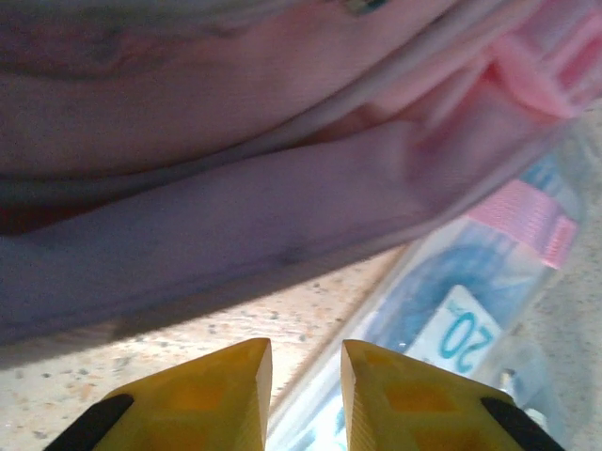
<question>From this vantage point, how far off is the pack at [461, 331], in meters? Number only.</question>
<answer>0.179</answer>
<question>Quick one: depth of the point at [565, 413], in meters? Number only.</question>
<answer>0.247</answer>
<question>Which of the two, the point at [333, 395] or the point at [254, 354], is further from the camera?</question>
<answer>point at [333, 395]</answer>
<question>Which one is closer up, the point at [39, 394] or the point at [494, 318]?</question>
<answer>point at [39, 394]</answer>
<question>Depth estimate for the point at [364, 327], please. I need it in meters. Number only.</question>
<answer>0.161</answer>
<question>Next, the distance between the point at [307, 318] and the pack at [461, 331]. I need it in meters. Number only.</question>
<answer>0.084</answer>
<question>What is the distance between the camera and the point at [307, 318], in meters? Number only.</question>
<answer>0.149</answer>
